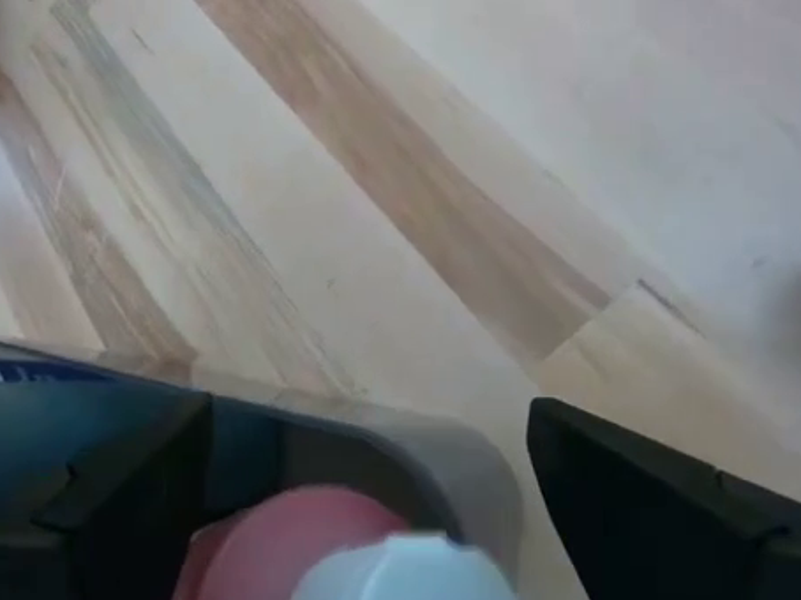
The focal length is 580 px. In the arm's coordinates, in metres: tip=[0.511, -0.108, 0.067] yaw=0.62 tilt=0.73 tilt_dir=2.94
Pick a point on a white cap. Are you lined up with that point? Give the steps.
White cap: at (415, 585)
Going straight down, the gripper lands at: (482, 413)
Offset right in the image ≈ 0.020 m (measured in the arm's xy plane; from this camera angle, the point appears left of the landing spot)
Offset up in the image ≈ -0.020 m
Image right, in the arm's axes = (cos(yaw), sin(yaw)) = (cos(0.62), sin(0.62)) = (0.814, 0.581)
Image up, in the arm's axes = (-sin(yaw), cos(yaw)) = (-0.581, 0.814)
Move = offset right * image right + offset up * image up = 0.020 * (0.814, 0.581) + (-0.020) * (-0.581, 0.814) = (0.028, -0.005) m
Target = tip + move = (0.511, -0.108) + (0.028, -0.005) = (0.539, -0.113) m
Distance to move = sqrt(0.028^2 + (-0.005)^2) = 0.028 m
Lined up (within 0.02 m)? 0.028 >= 0.02, so no
